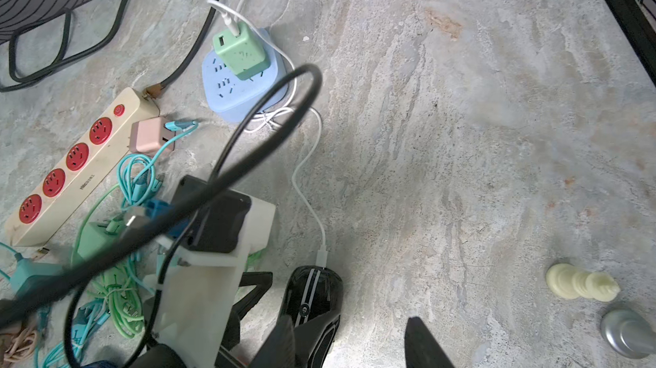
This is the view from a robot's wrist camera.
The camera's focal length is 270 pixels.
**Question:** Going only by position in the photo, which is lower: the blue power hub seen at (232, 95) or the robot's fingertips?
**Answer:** The robot's fingertips are lower in the photo.

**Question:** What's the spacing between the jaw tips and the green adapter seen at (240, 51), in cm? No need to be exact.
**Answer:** Around 29cm, I'd say.

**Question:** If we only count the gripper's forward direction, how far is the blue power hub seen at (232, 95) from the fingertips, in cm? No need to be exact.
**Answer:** Roughly 26cm.

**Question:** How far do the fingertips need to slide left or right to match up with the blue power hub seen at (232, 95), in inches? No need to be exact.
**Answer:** I'd say 5in left.

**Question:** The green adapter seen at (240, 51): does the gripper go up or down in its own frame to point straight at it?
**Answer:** Shift up.

